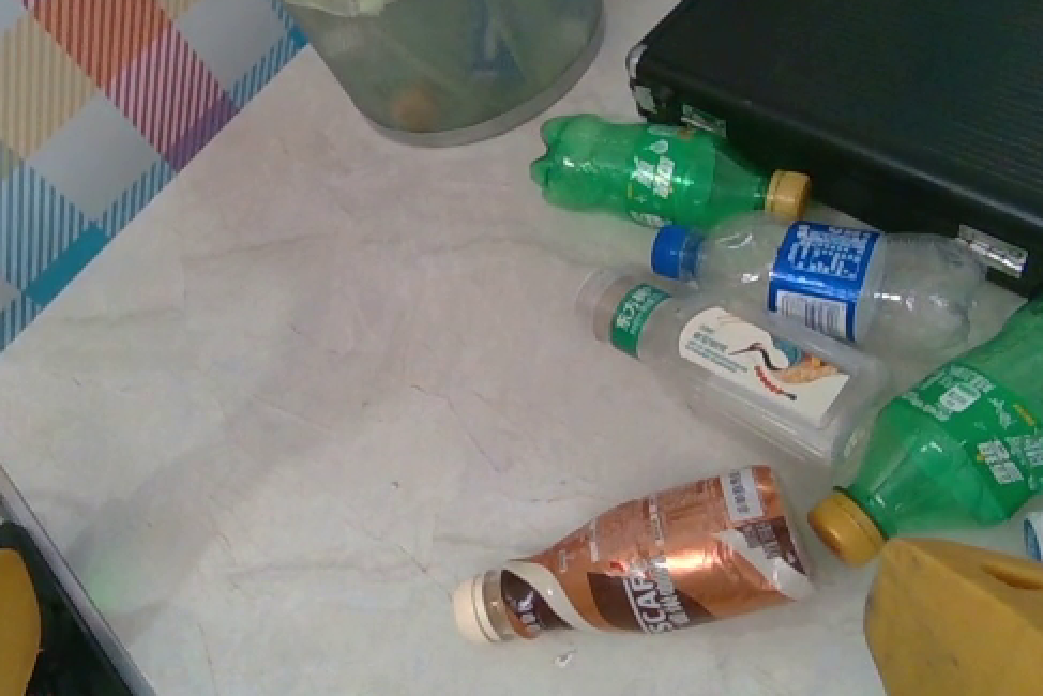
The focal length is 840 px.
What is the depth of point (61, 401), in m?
0.634
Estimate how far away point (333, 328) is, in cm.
57.4
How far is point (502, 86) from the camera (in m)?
0.583
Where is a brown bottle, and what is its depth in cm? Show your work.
Position in the image: (650, 562)
Endpoints: (456, 622), (788, 528)
Span in the image = √((788 - 456)² + (622 - 528)²) = 345 px
Real span ≈ 16.1 cm
Distance = focal length · real span / span in the image = 840 · 16.1 / 345 = 39.2 cm
